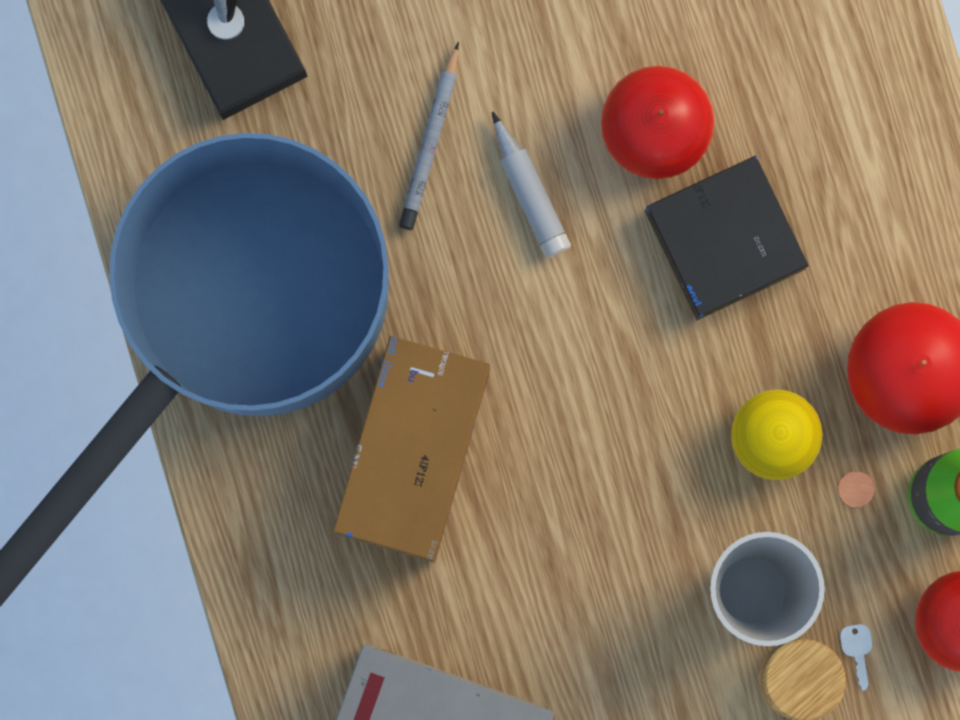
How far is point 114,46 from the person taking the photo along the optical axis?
201.8cm

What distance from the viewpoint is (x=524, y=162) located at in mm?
1994

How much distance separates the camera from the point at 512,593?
1.989 m

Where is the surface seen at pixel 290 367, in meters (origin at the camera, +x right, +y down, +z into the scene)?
(-0.121, 0.005, 1.997)

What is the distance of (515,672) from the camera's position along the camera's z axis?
78.14 inches

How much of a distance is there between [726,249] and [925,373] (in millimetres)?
151

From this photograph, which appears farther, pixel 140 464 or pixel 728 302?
pixel 140 464

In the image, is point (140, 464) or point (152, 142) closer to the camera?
point (152, 142)

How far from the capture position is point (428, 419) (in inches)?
75.78

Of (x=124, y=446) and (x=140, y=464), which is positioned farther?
(x=140, y=464)

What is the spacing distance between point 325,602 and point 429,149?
296 mm

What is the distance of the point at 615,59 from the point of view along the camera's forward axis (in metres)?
2.017

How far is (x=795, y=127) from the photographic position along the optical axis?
2013 mm

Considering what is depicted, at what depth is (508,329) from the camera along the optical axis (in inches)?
78.84

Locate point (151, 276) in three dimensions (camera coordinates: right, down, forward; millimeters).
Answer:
(-209, -53, 2001)

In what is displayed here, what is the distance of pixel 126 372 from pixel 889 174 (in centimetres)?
104.4

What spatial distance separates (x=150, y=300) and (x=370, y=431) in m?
0.181
